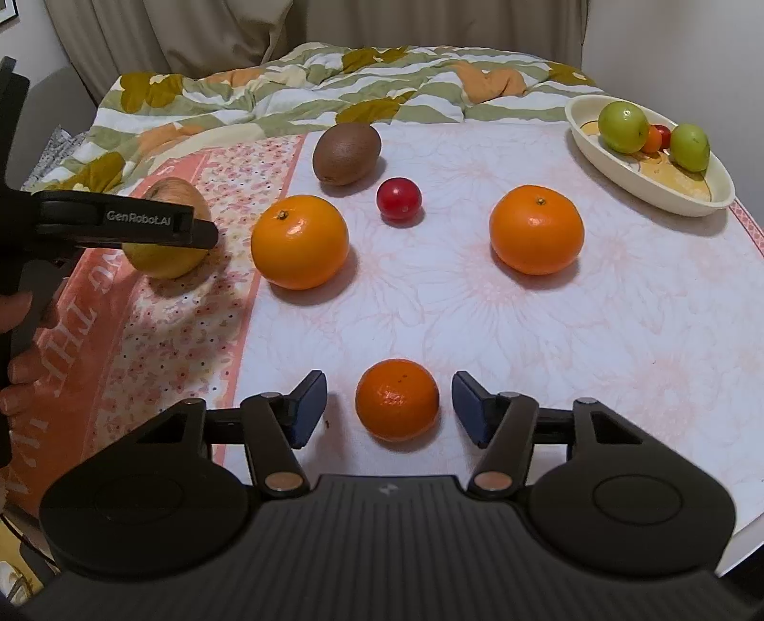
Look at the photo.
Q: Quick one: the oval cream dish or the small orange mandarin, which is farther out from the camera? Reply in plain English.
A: From the camera's viewpoint, the farther of the small orange mandarin and the oval cream dish is the oval cream dish.
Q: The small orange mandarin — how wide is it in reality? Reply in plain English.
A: The span of the small orange mandarin from edge to edge is 36 millimetres.
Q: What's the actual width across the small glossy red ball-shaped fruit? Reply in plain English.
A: The width across the small glossy red ball-shaped fruit works out to 30 millimetres.
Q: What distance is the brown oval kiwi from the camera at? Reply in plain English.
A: Measured from the camera, the brown oval kiwi is 254 millimetres away.
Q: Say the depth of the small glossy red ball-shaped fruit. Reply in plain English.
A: In camera coordinates, the small glossy red ball-shaped fruit has a depth of 230 millimetres.
